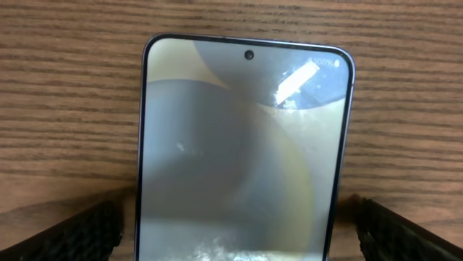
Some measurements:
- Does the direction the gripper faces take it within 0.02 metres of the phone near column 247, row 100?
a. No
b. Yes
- a
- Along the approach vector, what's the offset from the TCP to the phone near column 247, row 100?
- 12 millimetres
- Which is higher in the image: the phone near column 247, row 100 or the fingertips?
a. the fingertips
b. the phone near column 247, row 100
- b
